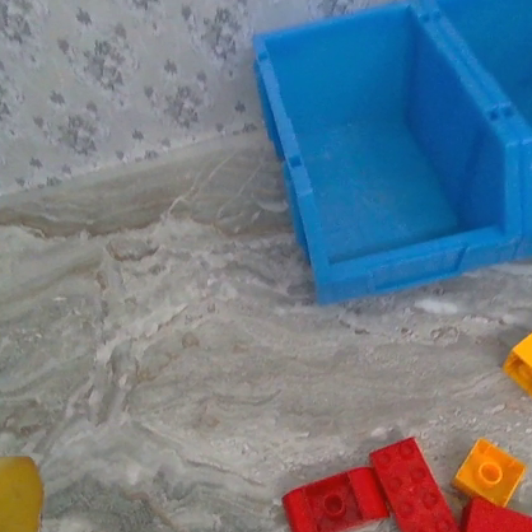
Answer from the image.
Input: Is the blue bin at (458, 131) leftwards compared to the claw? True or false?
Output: false
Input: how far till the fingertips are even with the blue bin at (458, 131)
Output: about 13.7 inches
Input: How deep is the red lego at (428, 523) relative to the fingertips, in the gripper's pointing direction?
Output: about 5.6 inches
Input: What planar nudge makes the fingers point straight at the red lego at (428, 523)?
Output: right: 3.4 inches, down: 7.1 inches
